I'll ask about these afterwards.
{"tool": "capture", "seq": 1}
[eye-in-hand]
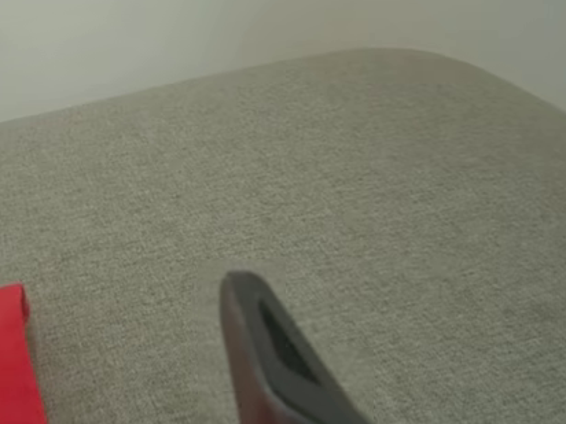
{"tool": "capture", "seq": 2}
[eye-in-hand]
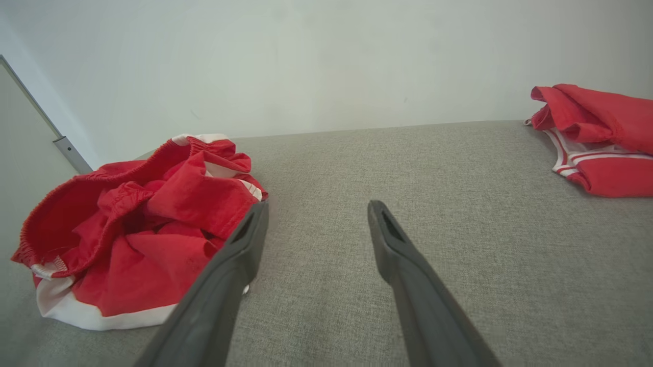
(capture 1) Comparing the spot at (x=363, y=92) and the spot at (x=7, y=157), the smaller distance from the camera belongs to the spot at (x=7, y=157).
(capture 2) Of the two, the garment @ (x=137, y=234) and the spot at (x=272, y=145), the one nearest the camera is the garment @ (x=137, y=234).
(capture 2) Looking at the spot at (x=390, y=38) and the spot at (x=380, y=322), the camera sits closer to the spot at (x=380, y=322).
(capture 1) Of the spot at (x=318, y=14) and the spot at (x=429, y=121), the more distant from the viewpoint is the spot at (x=318, y=14).
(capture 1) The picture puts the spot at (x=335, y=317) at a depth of 21.8 centimetres.
